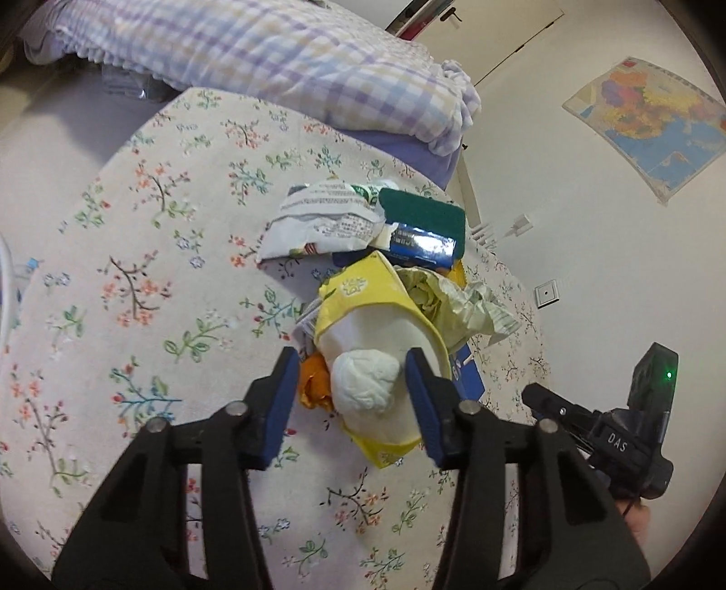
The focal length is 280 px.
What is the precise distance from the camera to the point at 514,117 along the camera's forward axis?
1.437 metres

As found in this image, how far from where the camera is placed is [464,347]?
0.272 metres

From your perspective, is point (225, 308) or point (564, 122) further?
point (564, 122)

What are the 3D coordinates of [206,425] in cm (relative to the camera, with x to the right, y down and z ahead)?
(-4.2, 4.0, 6.6)

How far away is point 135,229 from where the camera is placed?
15.3 centimetres

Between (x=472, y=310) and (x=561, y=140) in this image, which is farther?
(x=561, y=140)

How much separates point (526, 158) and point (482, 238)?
599mm

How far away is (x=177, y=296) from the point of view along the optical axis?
156 millimetres

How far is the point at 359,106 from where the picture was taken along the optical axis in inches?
12.83

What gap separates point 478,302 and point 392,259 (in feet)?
0.230

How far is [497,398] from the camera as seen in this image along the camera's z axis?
312 mm

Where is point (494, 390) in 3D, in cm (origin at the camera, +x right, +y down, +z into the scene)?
(18.7, 13.7, 31.4)

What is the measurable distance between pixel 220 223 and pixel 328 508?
22.2 centimetres

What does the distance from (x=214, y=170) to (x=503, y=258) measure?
114.2cm

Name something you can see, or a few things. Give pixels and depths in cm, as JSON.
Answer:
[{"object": "green sponge", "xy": [427, 213], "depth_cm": 23.9}, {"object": "yellow wrapper", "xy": [359, 291], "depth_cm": 14.0}, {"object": "white crumpled wad", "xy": [365, 386], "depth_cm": 11.7}, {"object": "dark blue pack", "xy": [422, 243], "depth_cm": 18.8}, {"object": "white printed packet", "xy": [318, 223], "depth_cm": 19.0}, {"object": "floral bedspread", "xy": [136, 272], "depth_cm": 14.3}]

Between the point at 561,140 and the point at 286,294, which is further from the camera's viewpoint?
the point at 561,140

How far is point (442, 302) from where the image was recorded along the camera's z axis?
178mm

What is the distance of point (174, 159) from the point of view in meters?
0.195
